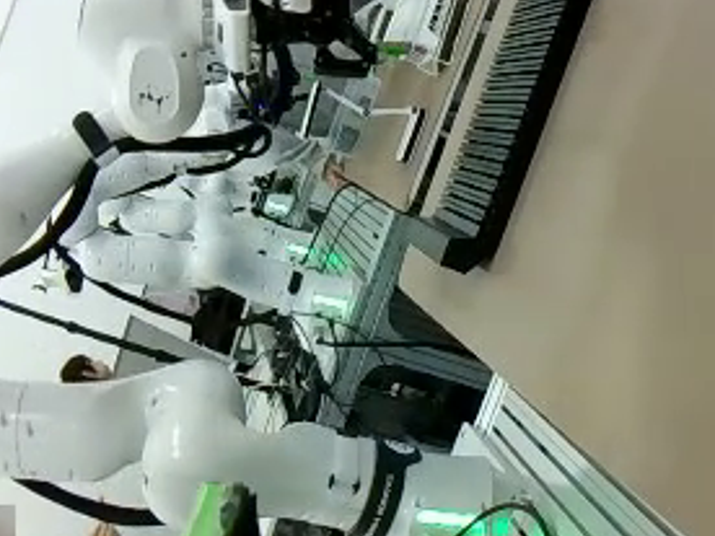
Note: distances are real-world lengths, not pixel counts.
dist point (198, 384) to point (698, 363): 24.5 in
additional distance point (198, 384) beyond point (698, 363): 19.5 in
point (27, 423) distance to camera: 37.7 in
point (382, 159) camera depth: 93.1 in
